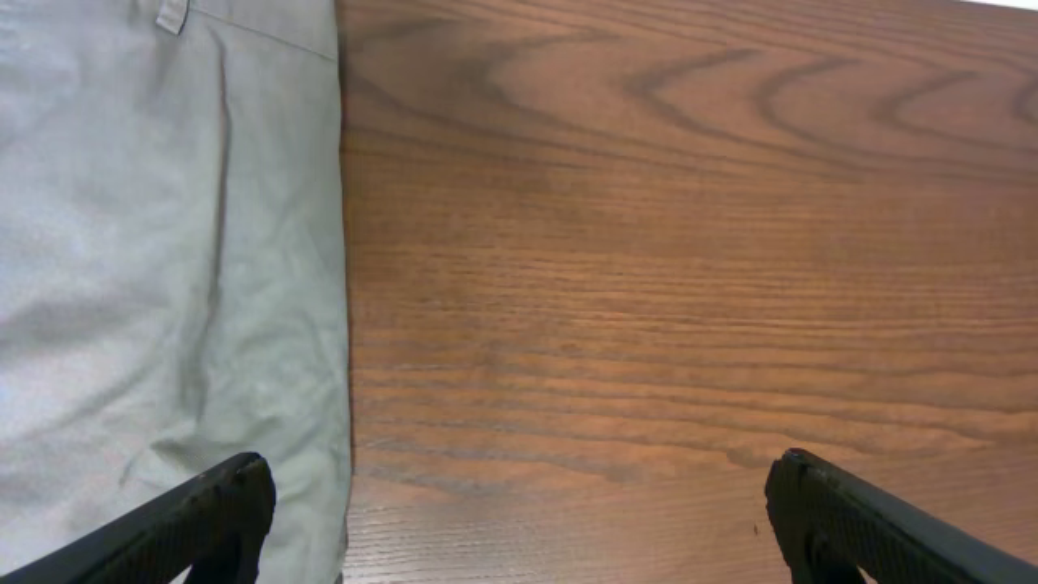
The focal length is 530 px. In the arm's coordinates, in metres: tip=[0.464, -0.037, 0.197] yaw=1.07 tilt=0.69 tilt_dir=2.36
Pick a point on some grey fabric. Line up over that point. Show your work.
Grey fabric: at (174, 270)
Where the gripper would land: (438, 424)
Offset right in the picture: about -0.127 m
Offset up in the picture: about 0.070 m
Picture right, in the arm's axes = (cos(yaw), sin(yaw)) = (cos(1.07), sin(1.07)) = (0.480, 0.877)
Picture up, in the arm's axes = (-sin(yaw), cos(yaw)) = (-0.877, 0.480)
Move = offset right * picture right + offset up * picture up = -0.127 * (0.480, 0.877) + 0.070 * (-0.877, 0.480) = (-0.122, -0.078) m
Target = tip + move = (0.464, -0.037) + (-0.122, -0.078) = (0.342, -0.115) m
Distance to move = sqrt((-0.122)^2 + (-0.078)^2) = 0.145 m
Lined up before moving (within 0.02 m)? 0.145 >= 0.02, so no
